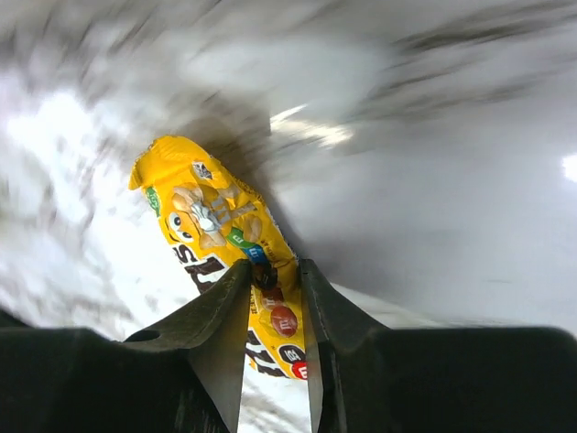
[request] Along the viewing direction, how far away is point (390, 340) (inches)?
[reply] 1.3 inches
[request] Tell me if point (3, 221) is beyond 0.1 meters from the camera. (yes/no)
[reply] yes
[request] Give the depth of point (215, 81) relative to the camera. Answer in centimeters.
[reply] 12.8 centimeters
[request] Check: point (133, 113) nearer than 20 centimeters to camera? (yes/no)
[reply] yes
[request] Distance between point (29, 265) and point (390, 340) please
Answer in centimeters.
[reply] 35.9 centimeters
